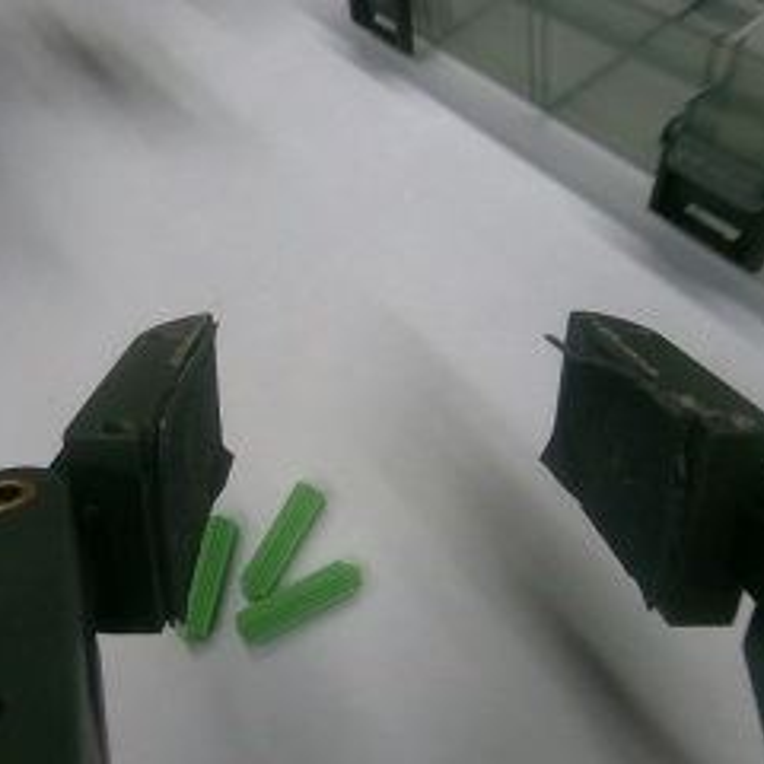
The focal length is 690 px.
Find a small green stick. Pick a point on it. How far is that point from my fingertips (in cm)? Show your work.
Where the fingertips would meet: at (393, 434), depth ≈ 11.2 cm
Small green stick: at (329, 587), depth ≈ 13.1 cm
Forward = object depth - fingertip depth = 13.1 - 11.2 = 1.9 cm
Right of the fingertips ≈ -1.1 cm
Down from the fingertips ≈ 3.0 cm
Total distance = √(forward² + right² + down²) = √(1.9² + (-1.1)² + 3.0²) = 3.7 cm
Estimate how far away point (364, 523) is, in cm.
14.0
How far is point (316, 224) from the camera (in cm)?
18.6
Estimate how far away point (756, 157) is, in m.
0.123
